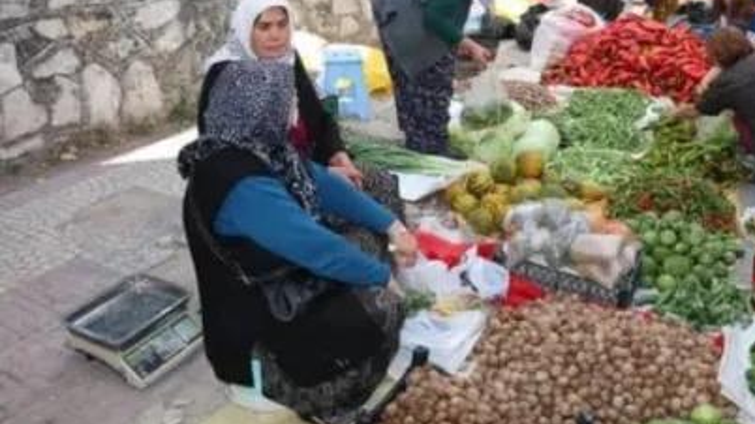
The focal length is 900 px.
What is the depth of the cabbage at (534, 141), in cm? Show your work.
Edges: (515, 141), (560, 141)
True size ≈ 26.1 cm
Apparent size = 560 - 515 = 45 px
Depth = focal length · true size / apparent size = 900 · 26.1 / 45 = 522.0 cm
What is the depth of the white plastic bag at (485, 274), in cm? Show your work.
Edges: (460, 262), (507, 292)
True size ≈ 23.0 cm
Apparent size = √((507 - 460)² + (292 - 262)²) = 56 px
Depth = focal length · true size / apparent size = 900 · 23.0 / 56 = 369.6 cm
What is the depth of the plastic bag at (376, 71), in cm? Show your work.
Edges: (371, 46), (382, 95)
True size ≈ 38.3 cm
Apparent size = √((382 - 371)² + (95 - 46)²) = 50 px
Depth = focal length · true size / apparent size = 900 · 38.3 / 50 = 689.4 cm
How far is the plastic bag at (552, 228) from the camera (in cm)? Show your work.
Edges: (502, 228), (591, 228)
True size ≈ 37.7 cm
Apparent size = 591 - 502 = 89 px
Depth = focal length · true size / apparent size = 900 · 37.7 / 89 = 381.2 cm
